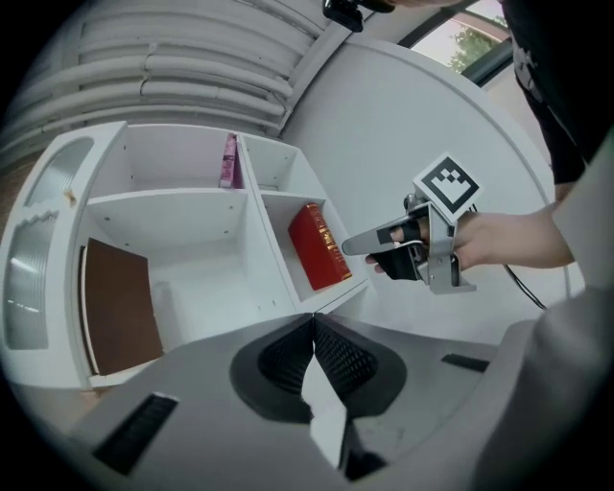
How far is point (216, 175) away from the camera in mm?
530

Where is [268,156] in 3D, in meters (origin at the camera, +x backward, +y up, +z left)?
(-0.573, 0.388, 0.183)

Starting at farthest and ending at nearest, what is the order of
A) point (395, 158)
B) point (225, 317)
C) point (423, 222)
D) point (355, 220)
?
point (355, 220), point (395, 158), point (225, 317), point (423, 222)

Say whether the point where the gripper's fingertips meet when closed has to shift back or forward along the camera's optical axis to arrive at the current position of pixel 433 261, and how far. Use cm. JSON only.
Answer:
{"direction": "forward", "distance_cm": 3.0}

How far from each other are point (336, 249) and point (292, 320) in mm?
362

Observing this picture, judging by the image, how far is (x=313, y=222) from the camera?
0.465 m

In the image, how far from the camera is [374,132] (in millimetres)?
631

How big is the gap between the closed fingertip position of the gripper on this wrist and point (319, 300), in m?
0.225

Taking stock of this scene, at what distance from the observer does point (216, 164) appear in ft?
1.599

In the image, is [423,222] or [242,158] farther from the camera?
[242,158]

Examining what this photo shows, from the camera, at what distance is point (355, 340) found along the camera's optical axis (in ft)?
0.221

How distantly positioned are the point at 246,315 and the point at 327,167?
37.35 inches

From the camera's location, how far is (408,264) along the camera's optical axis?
7.41 inches

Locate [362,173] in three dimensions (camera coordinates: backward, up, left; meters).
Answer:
(-0.738, 0.398, -0.295)

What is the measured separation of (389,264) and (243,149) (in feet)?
1.728

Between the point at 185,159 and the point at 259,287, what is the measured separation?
550 mm

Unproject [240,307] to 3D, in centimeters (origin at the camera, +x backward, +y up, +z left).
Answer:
(-41.3, -20.1, 21.9)

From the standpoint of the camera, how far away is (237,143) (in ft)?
1.322

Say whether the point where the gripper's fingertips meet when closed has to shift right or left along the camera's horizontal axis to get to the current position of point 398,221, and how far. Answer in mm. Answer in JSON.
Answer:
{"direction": "right", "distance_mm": 98}

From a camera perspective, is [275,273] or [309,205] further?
[309,205]

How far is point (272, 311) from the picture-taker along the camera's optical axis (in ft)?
1.101

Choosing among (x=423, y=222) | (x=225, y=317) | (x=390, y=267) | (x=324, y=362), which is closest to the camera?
(x=324, y=362)

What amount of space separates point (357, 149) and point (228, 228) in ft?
2.587

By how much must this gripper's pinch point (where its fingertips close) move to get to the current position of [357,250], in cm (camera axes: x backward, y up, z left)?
(-8.1, 4.4, -5.7)

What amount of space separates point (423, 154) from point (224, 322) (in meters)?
1.011

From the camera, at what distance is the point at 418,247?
0.540ft

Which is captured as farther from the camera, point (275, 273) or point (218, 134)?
point (218, 134)
